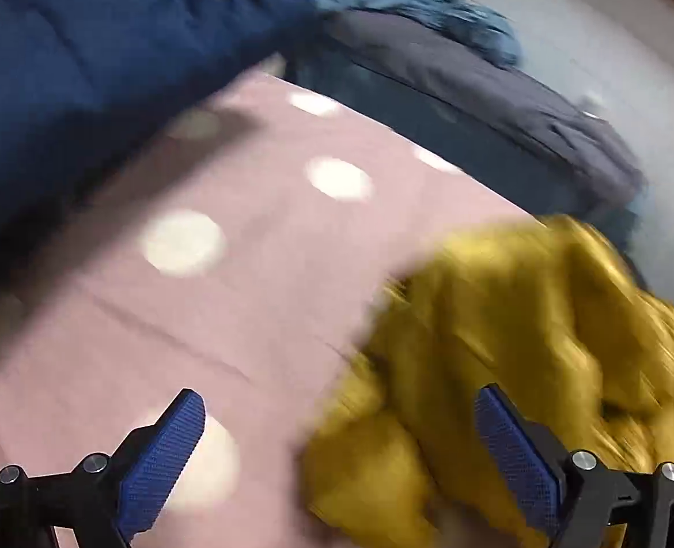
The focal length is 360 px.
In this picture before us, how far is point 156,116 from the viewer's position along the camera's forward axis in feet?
0.767

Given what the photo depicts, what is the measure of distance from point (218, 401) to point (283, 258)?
14.8 cm

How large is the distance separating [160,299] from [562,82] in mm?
1601

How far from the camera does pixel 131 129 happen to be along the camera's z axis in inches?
8.60

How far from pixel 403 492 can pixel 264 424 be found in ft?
0.372

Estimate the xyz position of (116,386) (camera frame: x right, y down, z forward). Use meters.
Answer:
(-0.168, 0.083, 0.223)

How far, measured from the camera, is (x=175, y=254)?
12.12 inches

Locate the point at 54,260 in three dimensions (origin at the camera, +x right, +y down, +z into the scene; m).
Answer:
(-0.270, -0.017, 0.261)

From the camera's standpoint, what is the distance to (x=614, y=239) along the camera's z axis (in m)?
0.713

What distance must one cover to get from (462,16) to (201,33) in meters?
1.343

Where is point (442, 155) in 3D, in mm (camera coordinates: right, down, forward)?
(298, -336, 940)

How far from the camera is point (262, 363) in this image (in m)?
0.269

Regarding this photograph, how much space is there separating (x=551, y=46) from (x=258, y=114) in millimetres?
1377

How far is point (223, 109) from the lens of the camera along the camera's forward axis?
0.469 m

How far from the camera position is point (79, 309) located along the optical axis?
245 millimetres

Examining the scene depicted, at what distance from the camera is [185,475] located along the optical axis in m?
0.203

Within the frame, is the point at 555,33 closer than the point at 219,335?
No

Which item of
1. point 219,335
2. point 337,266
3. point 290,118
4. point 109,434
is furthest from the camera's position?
point 290,118

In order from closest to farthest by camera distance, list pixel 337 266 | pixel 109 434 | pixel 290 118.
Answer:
pixel 109 434 → pixel 337 266 → pixel 290 118

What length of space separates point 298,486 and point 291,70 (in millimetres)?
1355

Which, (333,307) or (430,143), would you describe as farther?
(430,143)

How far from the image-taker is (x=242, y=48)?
26.9 centimetres

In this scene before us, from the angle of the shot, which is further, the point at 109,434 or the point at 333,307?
the point at 333,307
